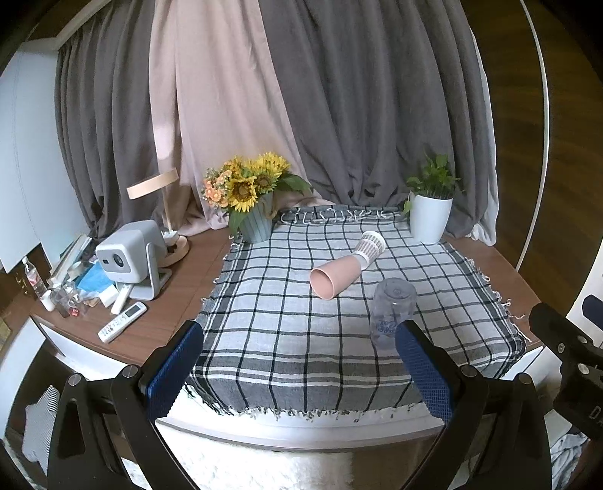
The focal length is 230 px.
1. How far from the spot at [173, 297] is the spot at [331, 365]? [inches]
17.2 in
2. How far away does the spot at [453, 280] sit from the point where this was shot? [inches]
19.6 in
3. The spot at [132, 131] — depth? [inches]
25.1 in
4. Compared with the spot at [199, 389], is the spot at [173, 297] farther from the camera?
yes
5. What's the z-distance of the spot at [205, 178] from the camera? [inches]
23.0 in
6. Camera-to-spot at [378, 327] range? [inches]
13.4 in
